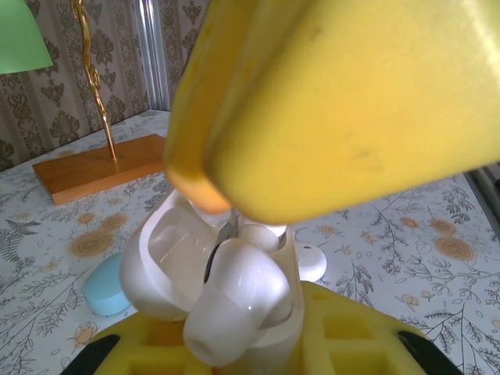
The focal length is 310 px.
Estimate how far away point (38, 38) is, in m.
0.318
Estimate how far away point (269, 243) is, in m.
0.084
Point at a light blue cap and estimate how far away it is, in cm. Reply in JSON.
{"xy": [106, 300], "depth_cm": 24.2}
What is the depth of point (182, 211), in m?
0.074
